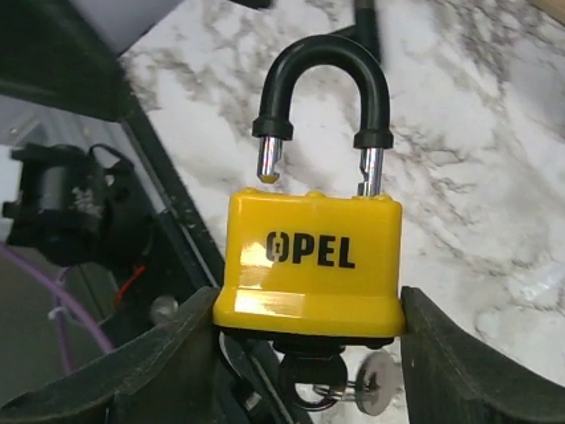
**I need the actual distance from the spot at (398, 105) to the yellow padlock at (312, 256), not the on-screen one. Reply in plain English.**
Best guess: 373 mm.

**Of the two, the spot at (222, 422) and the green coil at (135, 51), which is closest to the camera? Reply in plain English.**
I can't tell, because I don't see any green coil.

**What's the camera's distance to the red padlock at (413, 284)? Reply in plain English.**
I can't spot any red padlock.

